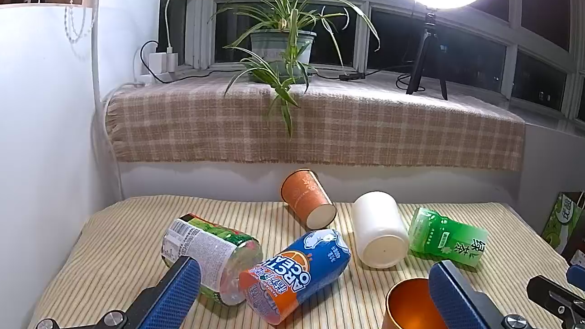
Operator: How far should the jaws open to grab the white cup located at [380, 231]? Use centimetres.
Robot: about 6.7 cm
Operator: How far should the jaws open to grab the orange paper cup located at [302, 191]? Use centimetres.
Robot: about 5.8 cm
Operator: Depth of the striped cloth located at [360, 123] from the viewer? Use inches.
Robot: about 19.2 in
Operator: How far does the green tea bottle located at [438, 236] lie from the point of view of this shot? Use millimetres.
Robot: about 355 mm
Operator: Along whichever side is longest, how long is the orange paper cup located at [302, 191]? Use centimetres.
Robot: about 10.0 cm
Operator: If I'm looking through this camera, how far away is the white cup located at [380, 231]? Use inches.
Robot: about 13.0 in
